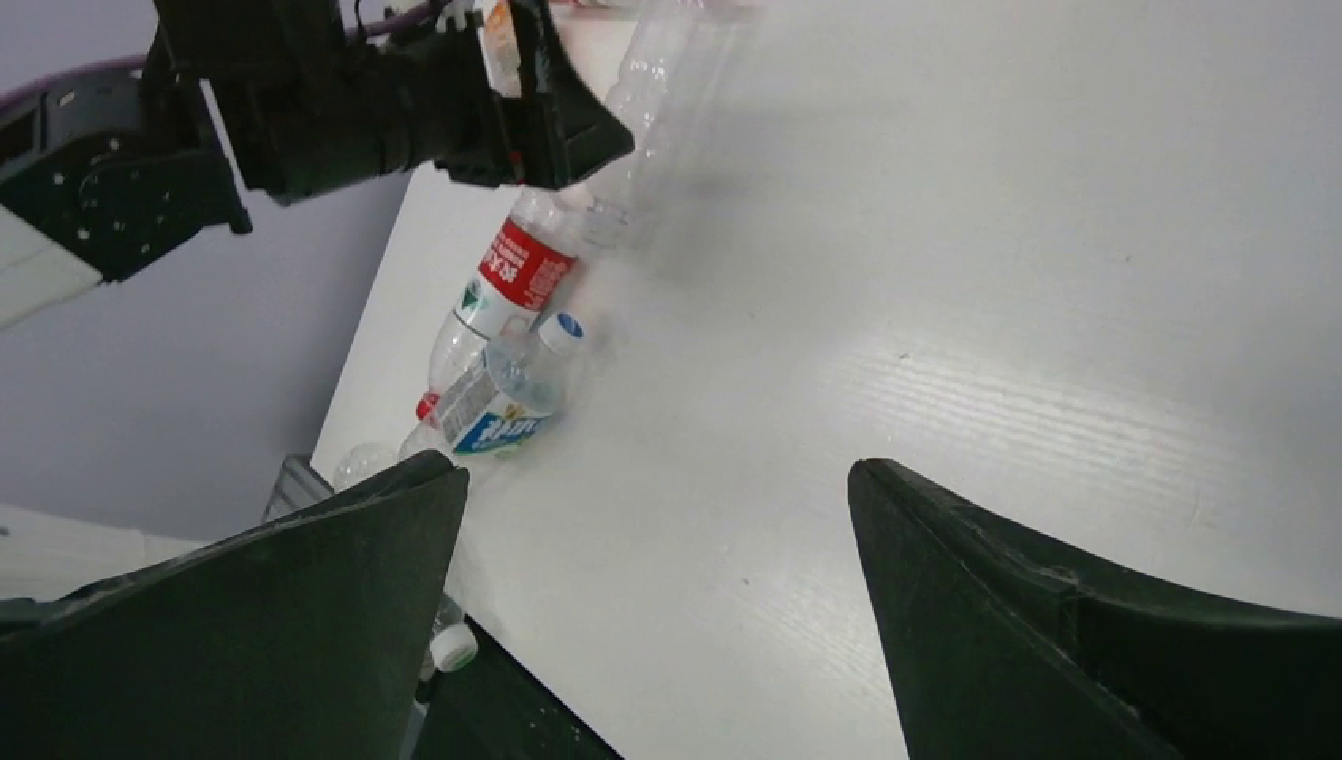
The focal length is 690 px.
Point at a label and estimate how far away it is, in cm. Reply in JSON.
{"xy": [519, 276], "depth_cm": 53.4}
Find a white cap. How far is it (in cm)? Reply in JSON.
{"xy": [454, 648], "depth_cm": 52.2}
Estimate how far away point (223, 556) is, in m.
0.08
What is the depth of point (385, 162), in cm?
33.9
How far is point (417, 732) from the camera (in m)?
0.57
